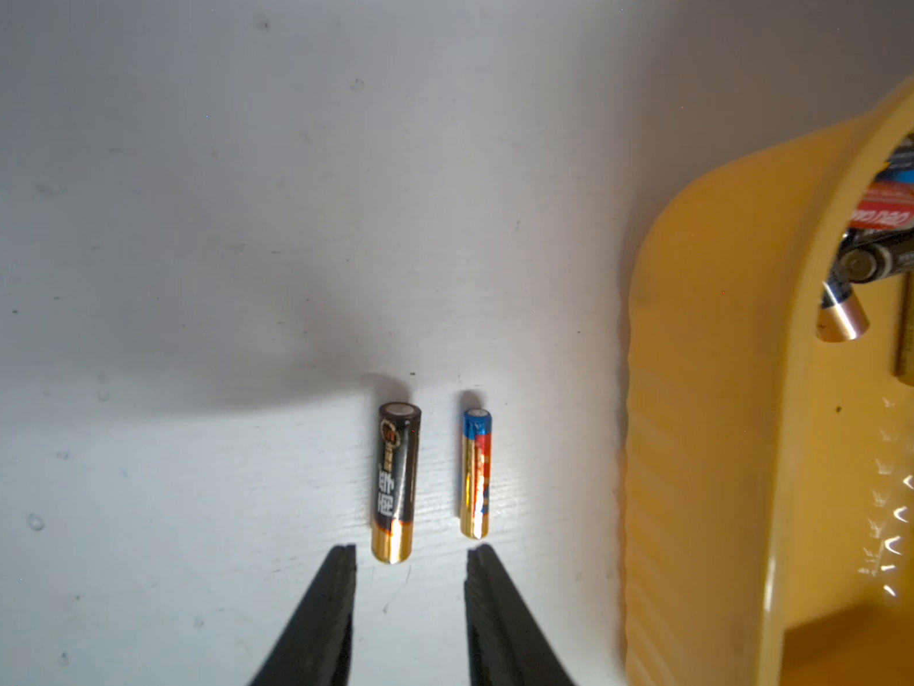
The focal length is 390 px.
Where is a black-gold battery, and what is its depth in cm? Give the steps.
Position in the image: (397, 488)
Endpoints: (391, 563), (400, 402)
Size in pixels = √((400 - 391)² + (563 - 402)²) = 161 px
Real size ≈ 5.1 cm
Distance = focal length × real size / size in pixels = 390 × 5.1 / 161 = 12.4 cm
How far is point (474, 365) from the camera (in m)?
0.13
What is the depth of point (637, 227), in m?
0.13
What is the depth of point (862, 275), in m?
0.14
